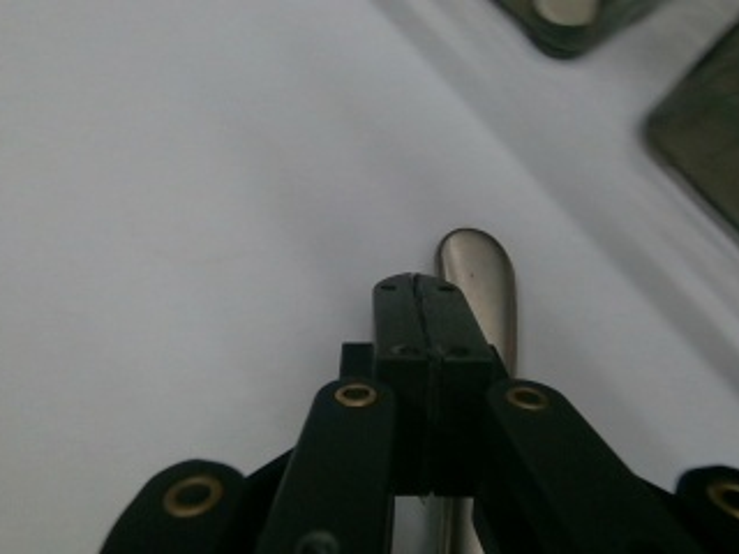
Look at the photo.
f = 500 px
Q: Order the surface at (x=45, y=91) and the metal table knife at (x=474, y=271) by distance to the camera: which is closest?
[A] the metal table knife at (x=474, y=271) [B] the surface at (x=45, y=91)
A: A
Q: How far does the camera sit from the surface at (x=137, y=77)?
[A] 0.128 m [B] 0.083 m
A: A
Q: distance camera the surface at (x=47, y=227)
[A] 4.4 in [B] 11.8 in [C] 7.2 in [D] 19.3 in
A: A
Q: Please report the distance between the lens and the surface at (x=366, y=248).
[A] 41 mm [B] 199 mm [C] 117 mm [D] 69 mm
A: C
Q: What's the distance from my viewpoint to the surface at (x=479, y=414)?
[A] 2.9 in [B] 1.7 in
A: A
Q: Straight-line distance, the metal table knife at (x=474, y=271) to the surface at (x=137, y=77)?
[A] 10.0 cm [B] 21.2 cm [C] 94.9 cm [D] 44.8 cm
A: A
